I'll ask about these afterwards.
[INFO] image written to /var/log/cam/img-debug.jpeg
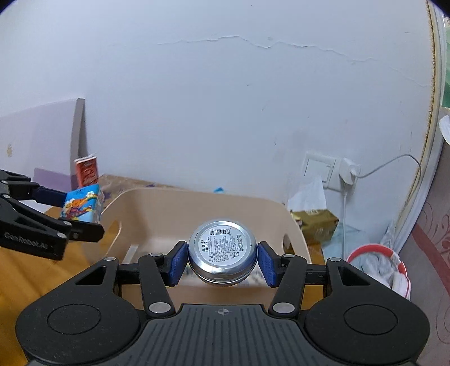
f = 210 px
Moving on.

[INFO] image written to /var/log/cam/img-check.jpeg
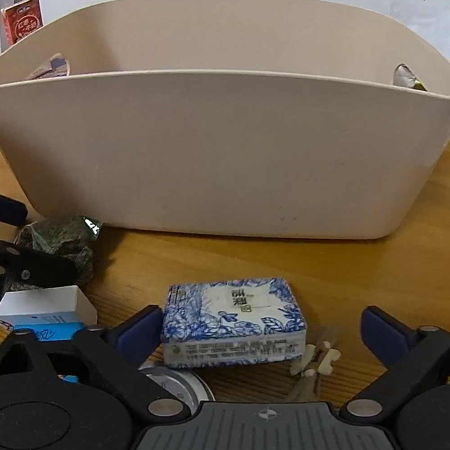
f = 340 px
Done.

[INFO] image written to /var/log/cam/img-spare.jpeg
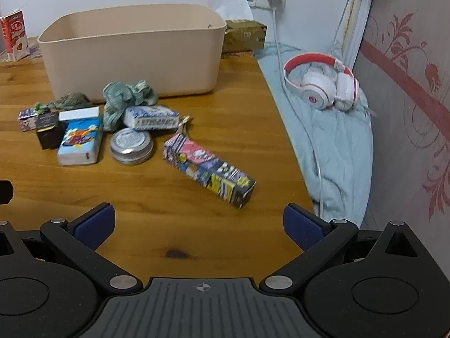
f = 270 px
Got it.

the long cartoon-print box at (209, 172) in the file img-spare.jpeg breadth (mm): 34
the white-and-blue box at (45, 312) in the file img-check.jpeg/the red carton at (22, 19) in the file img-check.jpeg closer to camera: white-and-blue box
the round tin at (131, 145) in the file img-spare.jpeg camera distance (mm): 296
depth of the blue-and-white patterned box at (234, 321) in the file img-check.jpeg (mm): 128
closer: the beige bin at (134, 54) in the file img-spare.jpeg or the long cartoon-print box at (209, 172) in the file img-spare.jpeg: long cartoon-print box
